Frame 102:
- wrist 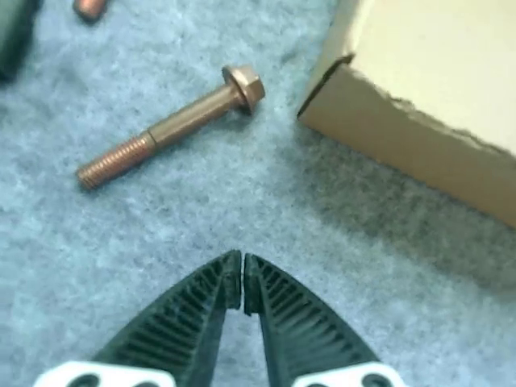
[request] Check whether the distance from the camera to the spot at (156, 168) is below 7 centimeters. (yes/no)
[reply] No.
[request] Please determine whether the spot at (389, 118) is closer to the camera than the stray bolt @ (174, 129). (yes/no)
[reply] Yes.
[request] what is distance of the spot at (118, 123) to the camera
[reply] About 14 centimeters.
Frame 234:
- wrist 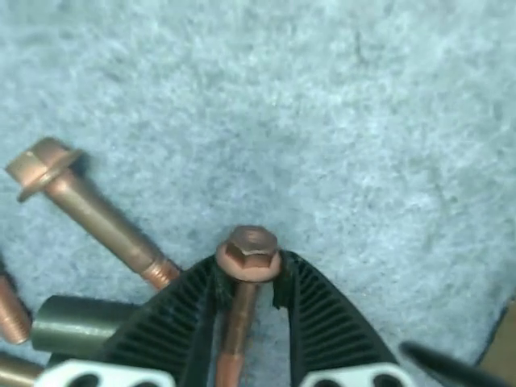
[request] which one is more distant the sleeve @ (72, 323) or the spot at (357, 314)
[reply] The sleeve @ (72, 323).
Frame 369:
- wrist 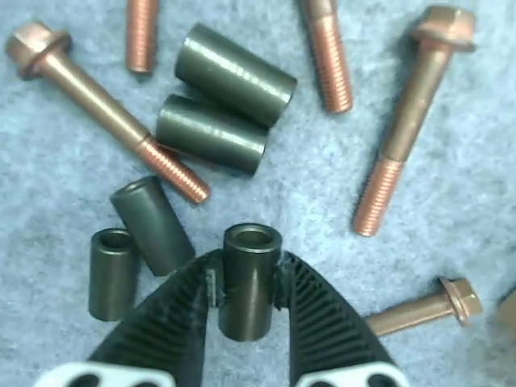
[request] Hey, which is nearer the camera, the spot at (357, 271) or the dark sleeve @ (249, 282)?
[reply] The dark sleeve @ (249, 282).
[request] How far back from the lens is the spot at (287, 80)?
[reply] About 11 centimeters.
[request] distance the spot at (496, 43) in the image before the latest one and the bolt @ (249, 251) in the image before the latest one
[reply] About 8 centimeters.
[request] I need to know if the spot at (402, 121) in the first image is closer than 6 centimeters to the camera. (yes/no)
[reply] No.
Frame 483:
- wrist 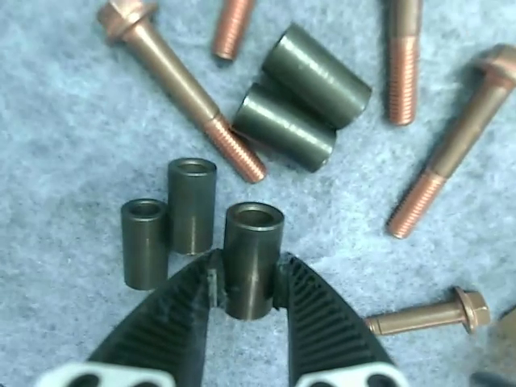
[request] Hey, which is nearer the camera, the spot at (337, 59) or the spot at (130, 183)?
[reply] The spot at (337, 59).
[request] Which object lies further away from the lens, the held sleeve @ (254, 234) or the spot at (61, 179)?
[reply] The spot at (61, 179).
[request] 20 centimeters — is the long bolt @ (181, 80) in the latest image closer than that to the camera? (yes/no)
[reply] Yes.
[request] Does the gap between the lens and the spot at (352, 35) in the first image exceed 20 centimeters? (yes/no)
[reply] No.
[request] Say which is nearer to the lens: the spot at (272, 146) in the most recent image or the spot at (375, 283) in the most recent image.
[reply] The spot at (272, 146) in the most recent image.
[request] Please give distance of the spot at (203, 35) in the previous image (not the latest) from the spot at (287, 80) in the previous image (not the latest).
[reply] About 3 centimeters.
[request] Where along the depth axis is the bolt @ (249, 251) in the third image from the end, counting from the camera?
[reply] About 10 centimeters.
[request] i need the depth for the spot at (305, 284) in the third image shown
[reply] About 11 centimeters.
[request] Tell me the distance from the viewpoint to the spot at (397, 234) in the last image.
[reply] About 15 centimeters.
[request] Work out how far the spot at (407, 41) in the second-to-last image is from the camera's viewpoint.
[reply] About 11 centimeters.
